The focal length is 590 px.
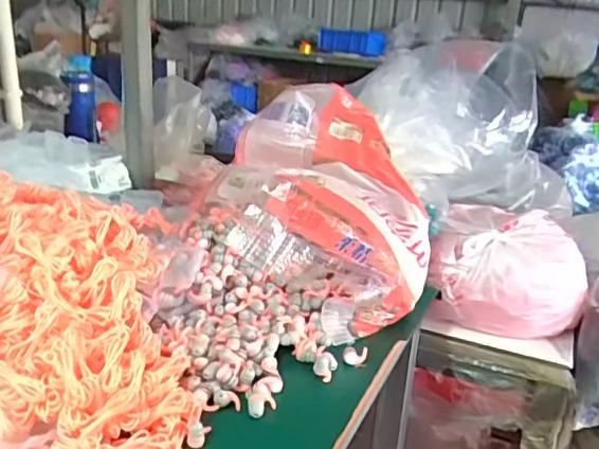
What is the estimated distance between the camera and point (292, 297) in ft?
2.106

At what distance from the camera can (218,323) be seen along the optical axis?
596 mm

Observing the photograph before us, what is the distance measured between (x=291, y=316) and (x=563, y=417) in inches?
15.91

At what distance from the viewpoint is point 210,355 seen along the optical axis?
54.3cm

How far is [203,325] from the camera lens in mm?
582

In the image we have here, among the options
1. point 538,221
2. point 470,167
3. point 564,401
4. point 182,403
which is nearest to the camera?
point 182,403

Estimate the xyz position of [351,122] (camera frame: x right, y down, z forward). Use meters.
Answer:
(0.068, -0.133, 0.772)

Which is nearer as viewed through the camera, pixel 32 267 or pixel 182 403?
pixel 182 403

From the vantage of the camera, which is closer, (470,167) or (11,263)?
(11,263)

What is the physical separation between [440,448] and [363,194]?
2.451 ft

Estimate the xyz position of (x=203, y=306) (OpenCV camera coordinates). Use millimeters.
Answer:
(-99, 85, 615)

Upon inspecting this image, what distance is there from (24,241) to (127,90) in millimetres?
396

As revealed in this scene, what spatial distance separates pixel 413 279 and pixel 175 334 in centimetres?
26.3

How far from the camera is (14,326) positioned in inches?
17.92

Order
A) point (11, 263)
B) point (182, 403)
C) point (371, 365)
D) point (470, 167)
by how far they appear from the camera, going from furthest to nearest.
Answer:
point (470, 167)
point (371, 365)
point (11, 263)
point (182, 403)

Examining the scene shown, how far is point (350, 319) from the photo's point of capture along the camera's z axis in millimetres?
625

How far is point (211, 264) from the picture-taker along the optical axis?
24.86 inches

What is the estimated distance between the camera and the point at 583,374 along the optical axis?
74.1 centimetres

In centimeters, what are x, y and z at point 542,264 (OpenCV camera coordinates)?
(32.0, 5.2, 78.3)

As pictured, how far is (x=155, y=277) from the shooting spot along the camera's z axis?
59.5cm

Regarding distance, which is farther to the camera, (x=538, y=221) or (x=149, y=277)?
(x=538, y=221)

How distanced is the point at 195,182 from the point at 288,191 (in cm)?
29.6

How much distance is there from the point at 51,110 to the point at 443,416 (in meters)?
0.900
